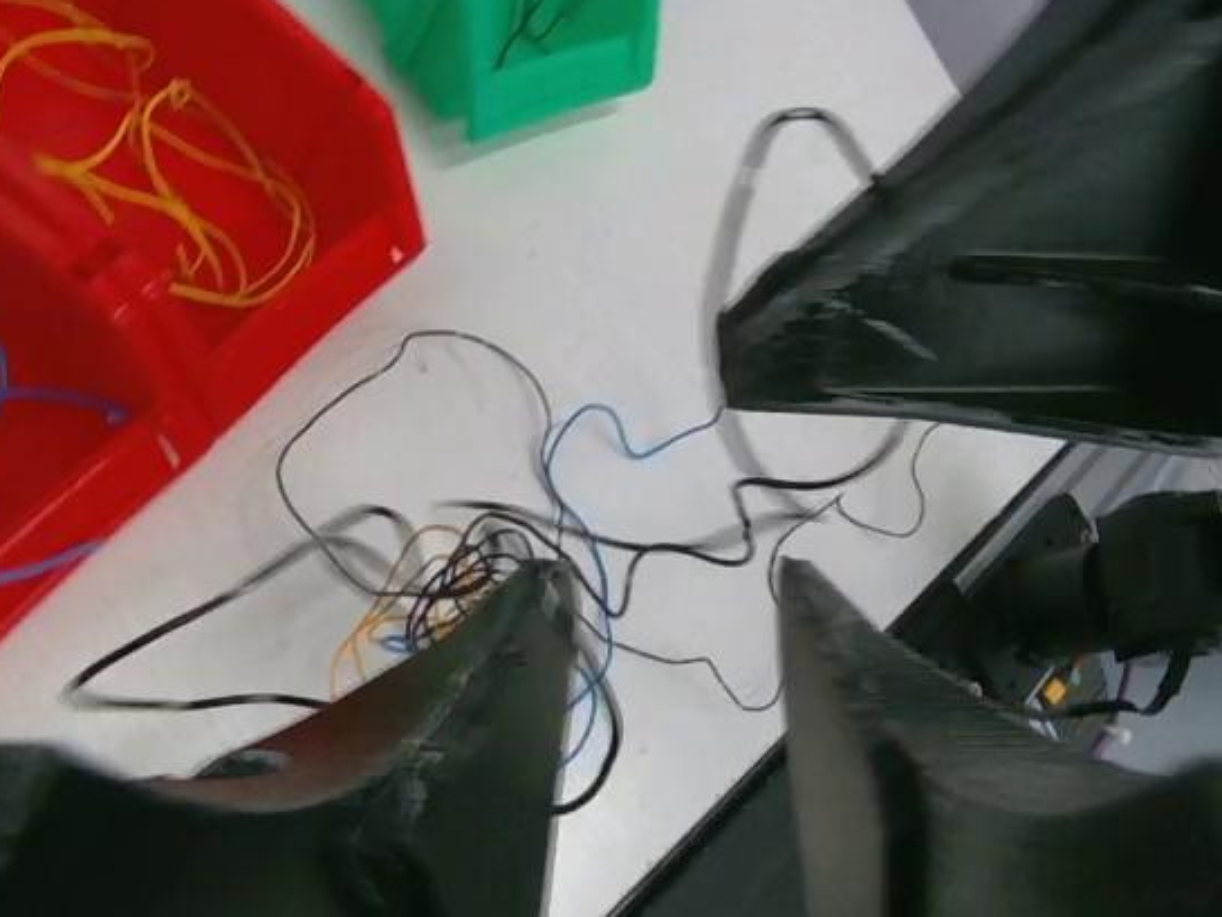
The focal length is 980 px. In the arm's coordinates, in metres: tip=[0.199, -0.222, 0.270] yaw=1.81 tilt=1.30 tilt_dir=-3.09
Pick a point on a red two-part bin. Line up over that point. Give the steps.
Red two-part bin: pixel (59, 267)
Going straight down, the gripper lands at: (282, 726)
Error right in the picture ≈ -0.098 m
Error up in the picture ≈ 0.114 m
Picture right, in the arm's axes = (cos(yaw), sin(yaw)) = (cos(1.81), sin(1.81)) = (-0.237, 0.972)
Picture up, in the arm's axes = (-sin(yaw), cos(yaw)) = (-0.972, -0.237)
Move = error right × picture right + error up × picture up = -0.098 × (-0.237, 0.972) + 0.114 × (-0.972, -0.237) = (-0.088, -0.122) m
New position = tip + move = (0.199, -0.222) + (-0.088, -0.122) = (0.111, -0.344) m
Length of the move = √((-0.088)² + (-0.122)²) = 0.150 m
Already lined up (within 0.02 m)? 0.150 ≥ 0.02, so no
